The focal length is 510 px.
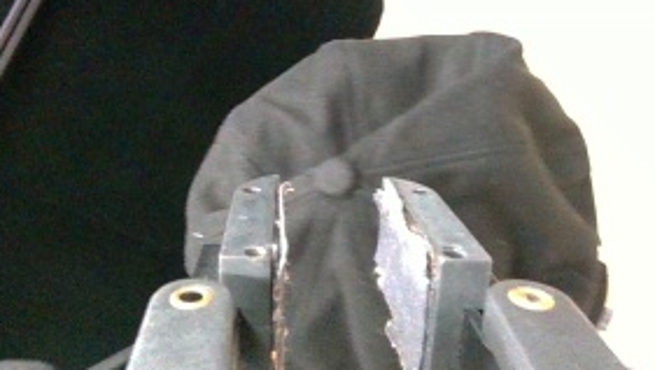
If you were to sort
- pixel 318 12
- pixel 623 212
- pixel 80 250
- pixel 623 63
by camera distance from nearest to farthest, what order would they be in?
pixel 623 212 < pixel 623 63 < pixel 80 250 < pixel 318 12

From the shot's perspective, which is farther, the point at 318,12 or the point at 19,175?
the point at 318,12

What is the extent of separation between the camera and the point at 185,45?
116.7 cm

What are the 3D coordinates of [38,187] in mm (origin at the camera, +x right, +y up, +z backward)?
(-624, -5, -1044)

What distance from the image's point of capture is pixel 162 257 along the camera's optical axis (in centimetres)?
122.7

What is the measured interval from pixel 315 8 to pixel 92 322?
3.188 ft

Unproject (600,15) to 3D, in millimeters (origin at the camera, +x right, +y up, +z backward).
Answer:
(241, 151, -468)

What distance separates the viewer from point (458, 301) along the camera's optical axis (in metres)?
0.080

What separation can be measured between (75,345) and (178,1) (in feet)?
2.773

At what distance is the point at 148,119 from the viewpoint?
114.9cm

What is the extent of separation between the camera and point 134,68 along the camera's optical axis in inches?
43.77

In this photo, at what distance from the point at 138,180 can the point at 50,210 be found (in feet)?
0.665

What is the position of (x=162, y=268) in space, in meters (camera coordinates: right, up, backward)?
(-0.413, -0.209, -1.232)

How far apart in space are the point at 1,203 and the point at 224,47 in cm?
61.2

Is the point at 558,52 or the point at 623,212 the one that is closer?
the point at 623,212

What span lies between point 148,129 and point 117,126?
6.9cm

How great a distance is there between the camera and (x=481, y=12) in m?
0.590

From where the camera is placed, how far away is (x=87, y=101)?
106.7cm

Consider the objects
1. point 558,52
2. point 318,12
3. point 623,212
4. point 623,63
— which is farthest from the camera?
point 318,12

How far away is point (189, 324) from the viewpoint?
0.067 meters

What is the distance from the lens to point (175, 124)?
3.897 ft

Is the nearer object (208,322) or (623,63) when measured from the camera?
(208,322)

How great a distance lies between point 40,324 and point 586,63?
1168mm
